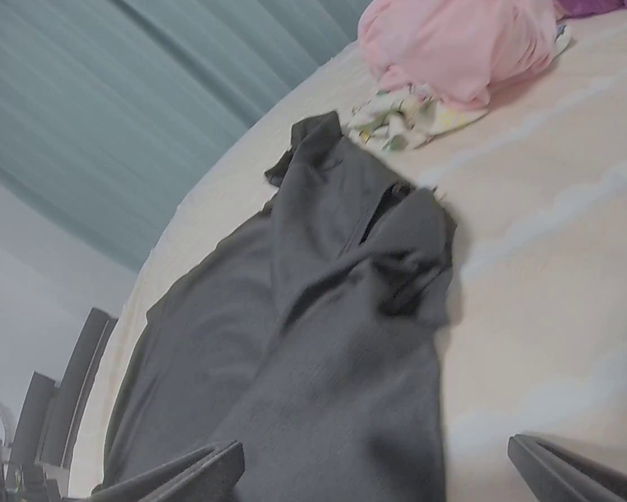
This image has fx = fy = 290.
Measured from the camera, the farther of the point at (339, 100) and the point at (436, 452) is the point at (339, 100).
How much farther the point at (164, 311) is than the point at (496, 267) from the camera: 35 cm.
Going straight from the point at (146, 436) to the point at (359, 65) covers 75 cm.
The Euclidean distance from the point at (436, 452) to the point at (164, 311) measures 49 cm.
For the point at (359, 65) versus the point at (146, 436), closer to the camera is the point at (146, 436).
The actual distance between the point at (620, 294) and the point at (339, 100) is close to 50 cm.
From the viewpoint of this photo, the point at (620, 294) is 7 cm away.
